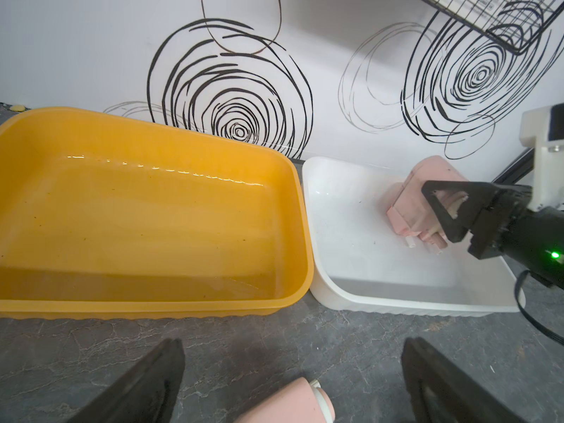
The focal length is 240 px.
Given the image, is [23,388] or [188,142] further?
[188,142]

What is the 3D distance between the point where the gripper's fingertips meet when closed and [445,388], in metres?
0.052

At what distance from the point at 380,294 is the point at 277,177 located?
241 mm

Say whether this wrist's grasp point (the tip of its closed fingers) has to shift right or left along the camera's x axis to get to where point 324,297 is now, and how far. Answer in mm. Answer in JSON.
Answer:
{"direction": "right", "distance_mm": 49}

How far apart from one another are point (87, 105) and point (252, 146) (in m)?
0.312

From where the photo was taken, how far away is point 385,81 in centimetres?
46.1

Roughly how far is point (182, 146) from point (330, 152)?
1.084 ft

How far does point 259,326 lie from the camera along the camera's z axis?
0.289 metres

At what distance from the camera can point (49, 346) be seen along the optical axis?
0.753 feet

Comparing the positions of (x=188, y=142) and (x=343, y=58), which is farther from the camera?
(x=343, y=58)

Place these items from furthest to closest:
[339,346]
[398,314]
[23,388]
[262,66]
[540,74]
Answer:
[540,74] → [262,66] → [398,314] → [339,346] → [23,388]

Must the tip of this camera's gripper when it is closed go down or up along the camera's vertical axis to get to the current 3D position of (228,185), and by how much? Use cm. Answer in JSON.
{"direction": "up", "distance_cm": 9.2}

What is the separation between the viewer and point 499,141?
59.0 cm

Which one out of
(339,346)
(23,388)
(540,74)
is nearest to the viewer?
(23,388)

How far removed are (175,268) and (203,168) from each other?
160 mm

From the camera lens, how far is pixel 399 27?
1.311 feet

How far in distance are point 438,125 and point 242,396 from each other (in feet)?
2.044

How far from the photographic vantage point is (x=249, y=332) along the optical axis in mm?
281

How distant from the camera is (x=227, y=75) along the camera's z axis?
1.400 feet

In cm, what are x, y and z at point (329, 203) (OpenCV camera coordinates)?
(9.2, -1.5, 45.0)

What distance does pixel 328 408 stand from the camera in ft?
0.638

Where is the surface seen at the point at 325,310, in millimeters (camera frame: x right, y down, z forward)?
(61, 128, 324)

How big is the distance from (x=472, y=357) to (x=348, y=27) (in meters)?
0.526

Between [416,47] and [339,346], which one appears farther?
[416,47]

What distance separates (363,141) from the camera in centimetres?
54.9

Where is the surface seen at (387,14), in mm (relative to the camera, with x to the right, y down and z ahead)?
(176, -305, 386)

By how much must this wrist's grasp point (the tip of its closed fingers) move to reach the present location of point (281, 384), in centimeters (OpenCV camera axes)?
(-0.4, 12.7, 16.3)
